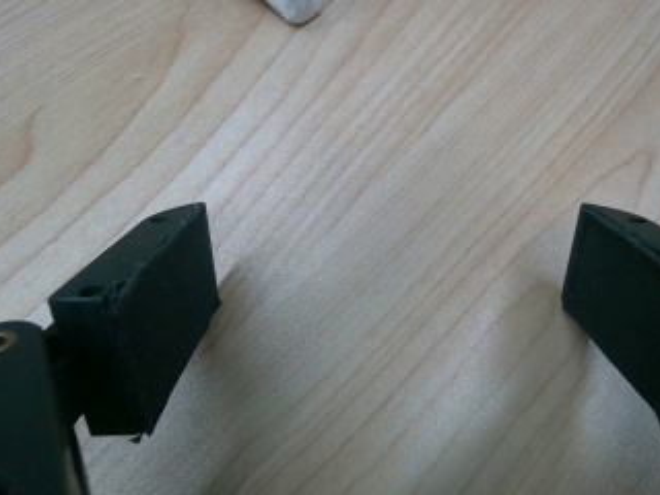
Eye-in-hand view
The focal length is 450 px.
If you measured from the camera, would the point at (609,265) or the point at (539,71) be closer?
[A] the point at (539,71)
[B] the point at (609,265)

[B]

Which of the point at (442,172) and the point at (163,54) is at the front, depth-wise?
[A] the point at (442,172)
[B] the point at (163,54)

[A]

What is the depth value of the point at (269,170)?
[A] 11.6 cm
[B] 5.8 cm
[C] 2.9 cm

[A]

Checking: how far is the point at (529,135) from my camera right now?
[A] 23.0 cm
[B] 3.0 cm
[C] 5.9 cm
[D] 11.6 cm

[D]

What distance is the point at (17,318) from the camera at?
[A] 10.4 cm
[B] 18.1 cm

[A]

